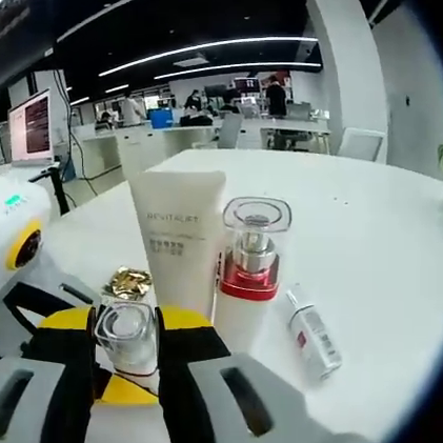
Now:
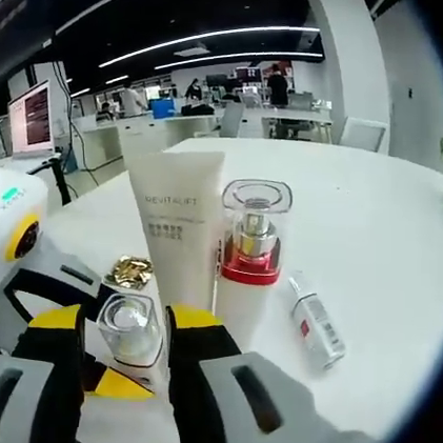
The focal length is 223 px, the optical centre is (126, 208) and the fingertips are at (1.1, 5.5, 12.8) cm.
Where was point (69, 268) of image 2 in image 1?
[69, 287]
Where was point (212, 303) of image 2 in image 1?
[210, 317]
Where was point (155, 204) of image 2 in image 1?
[156, 221]
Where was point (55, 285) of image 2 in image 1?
[53, 302]
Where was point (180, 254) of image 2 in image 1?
[180, 269]
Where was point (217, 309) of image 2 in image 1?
[215, 322]
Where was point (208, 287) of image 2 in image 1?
[208, 302]
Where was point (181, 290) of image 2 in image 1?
[180, 304]
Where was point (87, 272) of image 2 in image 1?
[87, 291]
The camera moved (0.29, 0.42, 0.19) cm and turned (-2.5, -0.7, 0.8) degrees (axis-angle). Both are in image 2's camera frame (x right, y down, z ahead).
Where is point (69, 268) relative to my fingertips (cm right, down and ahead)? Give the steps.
Match in image 1: (69, 287)
Lens distortion: small
With the camera's turn undone = (69, 287) rotated by (2.5, 0.7, -0.8) degrees = (74, 277)
Disparity in y = 277 − 268 = 9 px, too small to triangulate
Depth ≈ 15.9 cm
Right of the camera ≈ -4.2 cm
Down from the camera ≈ 4.5 cm
Offset = (right, down, depth) − fingertips = (-4.2, 4.5, 15.9) − (1.1, 5.5, 12.8) = (-5.3, -1.0, 3.1) cm
Between the fingers? no
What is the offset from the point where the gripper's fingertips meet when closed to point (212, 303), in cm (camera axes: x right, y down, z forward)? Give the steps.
Match in image 1: (210, 317)
Lens distortion: too large to triangulate
Depth ≈ 13.8 cm
Right of the camera ≈ 6.0 cm
Down from the camera ≈ 6.7 cm
Offset = (right, down, depth) − fingertips = (6.0, 6.7, 13.8) − (1.1, 5.5, 12.8) = (4.9, 1.2, 1.0) cm
Between the fingers? maybe
